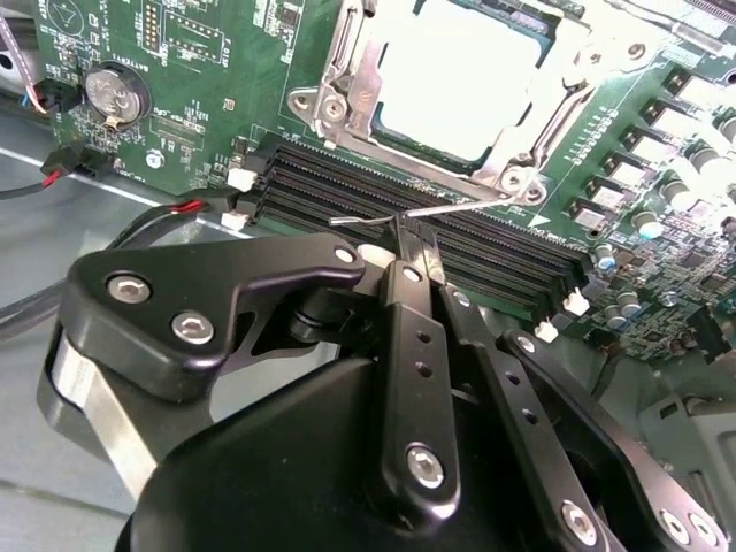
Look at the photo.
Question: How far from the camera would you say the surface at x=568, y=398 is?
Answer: 4.1 inches

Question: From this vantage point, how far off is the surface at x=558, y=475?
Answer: 2.9 inches

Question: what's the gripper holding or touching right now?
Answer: a thin metal lever by the socket

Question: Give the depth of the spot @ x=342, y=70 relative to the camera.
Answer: 5.8 inches

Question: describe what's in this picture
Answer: A black robotic gripper reaches over a green computer motherboard, with its fingertips at a thin metal lever near the CPU socket and the black memory slots.

